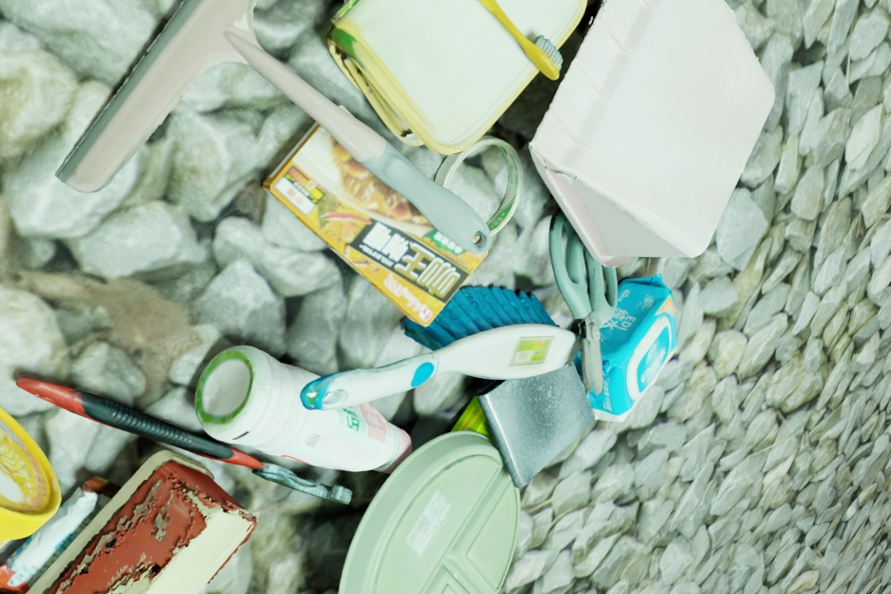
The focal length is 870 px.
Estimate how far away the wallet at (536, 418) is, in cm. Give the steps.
Opposite edges: (487, 386), (530, 481)
Real size parallel to the image plane ≈ 9.6 cm
Size in the image = √((530 - 487)² + (481 - 386)²) = 104 px
Distance = focal length × real size / size in the image = 870 × 9.6 / 104 = 80.3 cm
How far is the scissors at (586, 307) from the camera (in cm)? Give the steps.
Opposite edges: (554, 215), (602, 390)
Real size parallel to the image plane ≈ 16.3 cm
Size in the image = √((602 - 554)² + (390 - 215)²) = 181 px
Distance = focal length × real size / size in the image = 870 × 16.3 / 181 = 78.3 cm
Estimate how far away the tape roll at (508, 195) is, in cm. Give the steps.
Opposite edges: (445, 157), (509, 220)
Real size parallel to the image plane ≈ 7.3 cm
Size in the image = √((509 - 445)² + (220 - 157)²) = 90 px
Distance = focal length × real size / size in the image = 870 × 7.3 / 90 = 70.6 cm
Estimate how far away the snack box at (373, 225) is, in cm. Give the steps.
Opposite edges: (287, 155), (454, 293)
Real size parallel to the image plane ≈ 15.2 cm
Size in the image = √((454 - 287)² + (293 - 155)²) = 217 px
Distance = focal length × real size / size in the image = 870 × 15.2 / 217 = 60.9 cm
